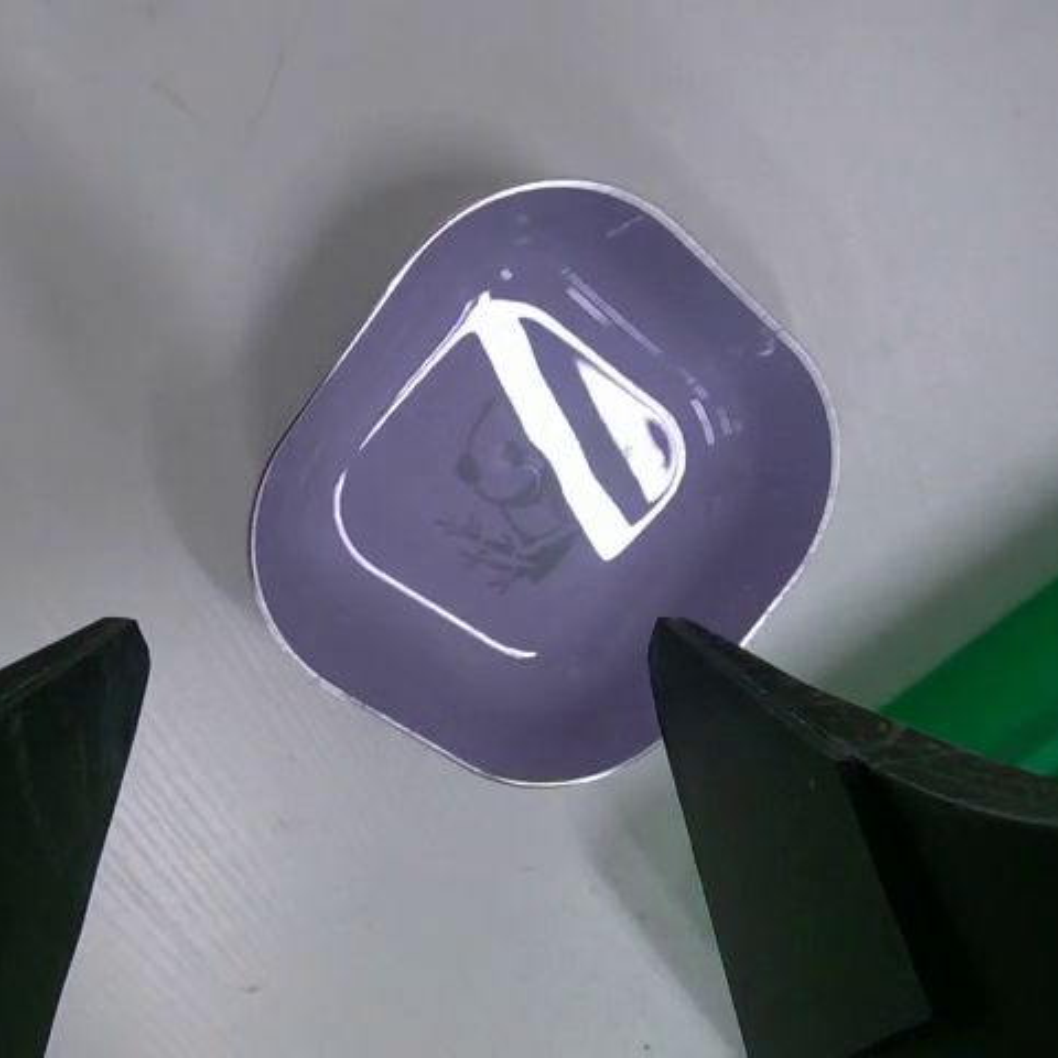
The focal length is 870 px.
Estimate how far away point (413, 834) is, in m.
0.28
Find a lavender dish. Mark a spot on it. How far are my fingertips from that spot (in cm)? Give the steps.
Where the fingertips would meet: at (393, 635), depth ~ 14.9 cm
Lavender dish: at (565, 446), depth ~ 25.3 cm
Forward = object depth - fingertip depth = 25.3 - 14.9 = 10.4 cm
Right of the fingertips ~ 4.6 cm
Down from the fingertips ~ -4.4 cm
Straight-line distance = sqrt(forward**2 + right**2 + down**2) = sqrt(10.4**2 + 4.6**2 + (-4.4)**2) = 12.2 cm
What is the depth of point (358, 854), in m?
0.28
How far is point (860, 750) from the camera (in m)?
0.09
